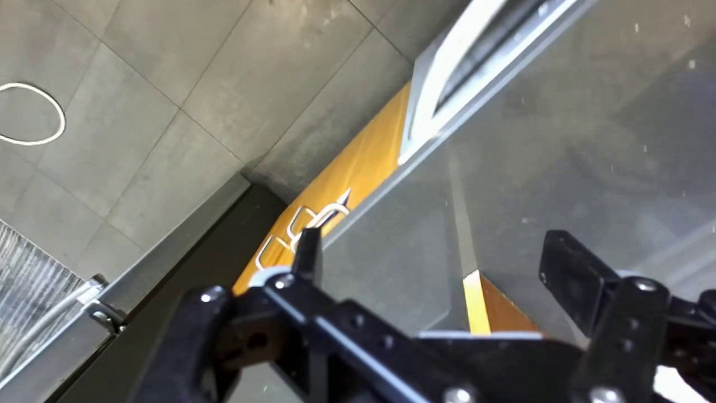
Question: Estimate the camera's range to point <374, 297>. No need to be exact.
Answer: 45 centimetres.

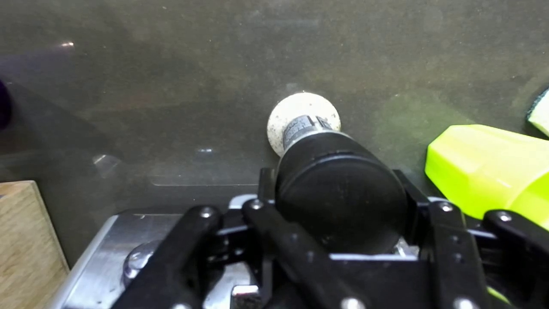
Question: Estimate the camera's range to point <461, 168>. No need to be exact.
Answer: 23 centimetres.

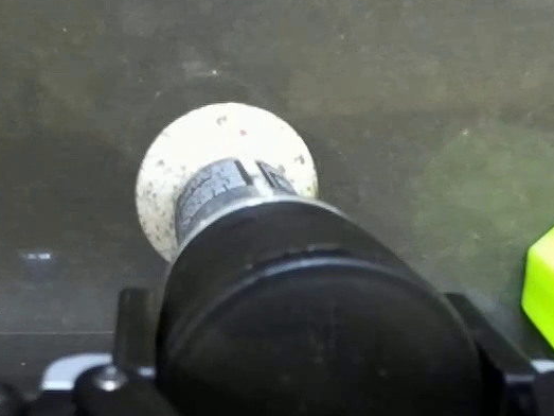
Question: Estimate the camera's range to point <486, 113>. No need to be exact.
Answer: 32 centimetres.

